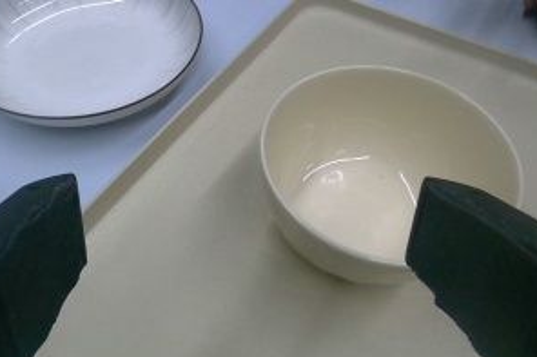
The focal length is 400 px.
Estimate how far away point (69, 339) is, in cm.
20.5
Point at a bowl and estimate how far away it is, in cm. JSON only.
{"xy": [371, 127], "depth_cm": 23.8}
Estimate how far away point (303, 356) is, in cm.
20.1
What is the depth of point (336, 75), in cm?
21.6
